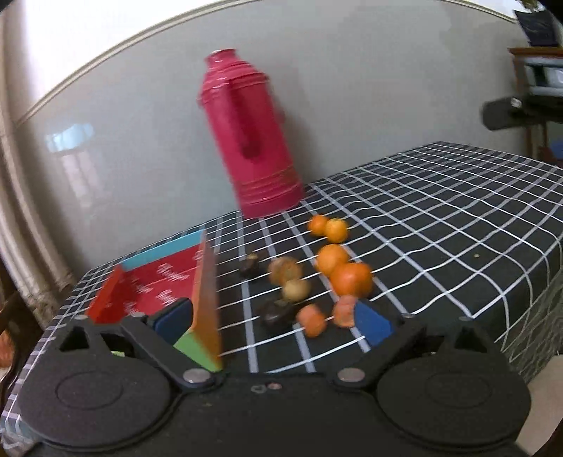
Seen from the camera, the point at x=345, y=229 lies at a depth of 334 millimeters.
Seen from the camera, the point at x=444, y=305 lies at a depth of 187 millimeters.
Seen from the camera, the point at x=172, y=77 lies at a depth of 513 millimeters.
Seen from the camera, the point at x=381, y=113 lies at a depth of 619 millimeters.
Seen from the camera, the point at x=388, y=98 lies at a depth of 606 millimeters.
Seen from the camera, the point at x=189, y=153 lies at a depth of 587 millimeters.
